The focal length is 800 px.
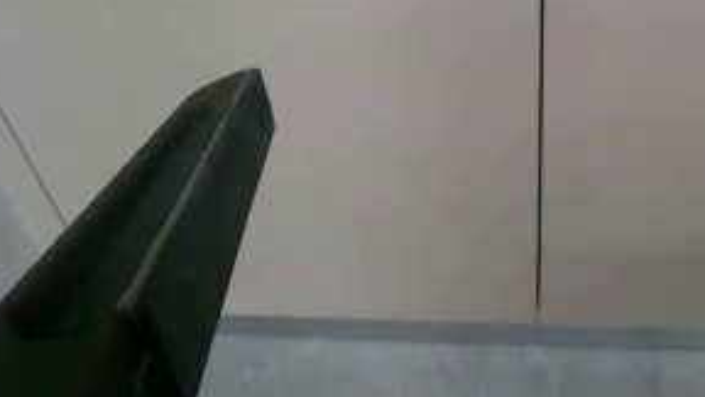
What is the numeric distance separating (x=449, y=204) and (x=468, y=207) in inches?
0.62

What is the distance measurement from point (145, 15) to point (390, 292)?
0.329 m

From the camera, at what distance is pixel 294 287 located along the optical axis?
2.473ft

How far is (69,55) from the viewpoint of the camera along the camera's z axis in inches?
22.98

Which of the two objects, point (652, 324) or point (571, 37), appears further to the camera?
point (652, 324)

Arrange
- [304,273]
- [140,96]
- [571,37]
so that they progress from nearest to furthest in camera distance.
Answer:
[571,37], [140,96], [304,273]

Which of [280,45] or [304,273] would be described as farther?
[304,273]

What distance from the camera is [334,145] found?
604 millimetres

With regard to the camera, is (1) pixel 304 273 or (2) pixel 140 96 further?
(1) pixel 304 273

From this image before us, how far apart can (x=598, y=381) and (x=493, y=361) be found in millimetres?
114

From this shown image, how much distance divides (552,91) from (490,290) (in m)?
0.242

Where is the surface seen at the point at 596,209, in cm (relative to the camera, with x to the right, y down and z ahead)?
(19.1, 0.9, 60.9)

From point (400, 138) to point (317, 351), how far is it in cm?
38.9

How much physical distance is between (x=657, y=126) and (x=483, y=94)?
4.94 inches

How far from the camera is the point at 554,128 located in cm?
55.2

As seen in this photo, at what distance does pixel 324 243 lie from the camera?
69.7 cm

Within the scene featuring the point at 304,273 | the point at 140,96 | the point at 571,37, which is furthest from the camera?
the point at 304,273

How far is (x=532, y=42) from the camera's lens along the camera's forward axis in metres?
0.500

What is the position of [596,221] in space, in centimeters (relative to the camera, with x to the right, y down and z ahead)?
(19.4, 1.9, 61.9)

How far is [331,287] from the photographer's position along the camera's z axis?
0.745 metres

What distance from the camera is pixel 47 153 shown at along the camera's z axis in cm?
66.8

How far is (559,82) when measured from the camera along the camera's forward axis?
52.0cm

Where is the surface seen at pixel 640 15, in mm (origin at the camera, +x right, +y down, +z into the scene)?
(178, -114, 467)
